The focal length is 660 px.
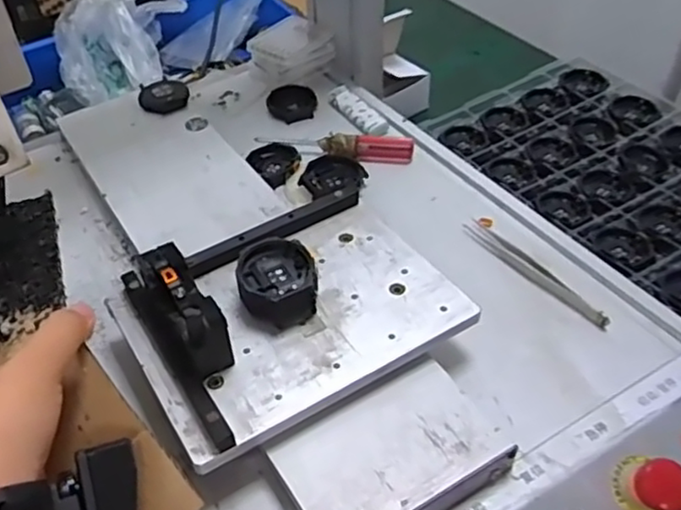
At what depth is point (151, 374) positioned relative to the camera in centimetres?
38.8

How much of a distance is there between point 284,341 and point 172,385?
7.2 centimetres

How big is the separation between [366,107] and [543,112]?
0.786ft

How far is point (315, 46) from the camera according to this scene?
2.296 ft

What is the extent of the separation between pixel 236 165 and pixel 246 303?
0.179 meters

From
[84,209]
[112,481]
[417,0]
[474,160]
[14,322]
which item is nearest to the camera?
[112,481]

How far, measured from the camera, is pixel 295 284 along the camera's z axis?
41.4 cm

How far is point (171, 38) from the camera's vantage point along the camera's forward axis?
97.1 cm

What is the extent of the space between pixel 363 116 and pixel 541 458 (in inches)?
14.04

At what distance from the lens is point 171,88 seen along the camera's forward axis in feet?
2.087

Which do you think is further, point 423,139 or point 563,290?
point 423,139

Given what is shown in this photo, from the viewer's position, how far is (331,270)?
1.472ft

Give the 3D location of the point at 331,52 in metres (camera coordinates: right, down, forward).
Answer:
(-0.011, -0.210, 0.701)

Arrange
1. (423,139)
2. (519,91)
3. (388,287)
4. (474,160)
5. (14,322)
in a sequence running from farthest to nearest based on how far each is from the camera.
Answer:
(519,91), (474,160), (423,139), (388,287), (14,322)

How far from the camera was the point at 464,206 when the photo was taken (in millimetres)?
550

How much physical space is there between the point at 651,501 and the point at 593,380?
0.266 feet

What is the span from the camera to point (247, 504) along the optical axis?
1.215 feet

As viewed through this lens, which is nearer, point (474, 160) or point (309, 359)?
point (309, 359)

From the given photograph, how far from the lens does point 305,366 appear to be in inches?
15.37

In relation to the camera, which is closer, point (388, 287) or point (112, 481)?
point (112, 481)

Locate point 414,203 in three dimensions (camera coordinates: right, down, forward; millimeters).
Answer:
(60, -42, 557)

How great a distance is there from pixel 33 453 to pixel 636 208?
1.875ft

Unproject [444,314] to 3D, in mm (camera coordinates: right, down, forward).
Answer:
(64, 38, 421)
